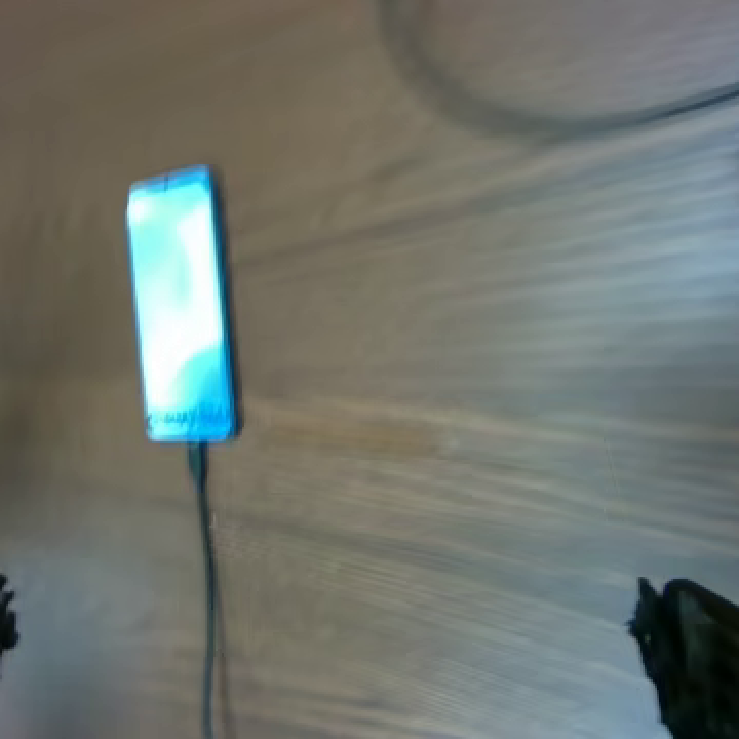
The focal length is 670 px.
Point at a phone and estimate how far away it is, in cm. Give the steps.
Pixel: (173, 222)
Opposite edges: (169, 173), (194, 439)
Span in the image = √((194 − 169)² + (439 − 173)²) = 267 px
Actual span ≈ 16.2 cm
Depth = focal length × actual span ÷ span in the image = 670 × 16.2 ÷ 267 = 40.7 cm
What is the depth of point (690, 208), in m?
0.26
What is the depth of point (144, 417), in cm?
44.2
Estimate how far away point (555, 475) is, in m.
0.30
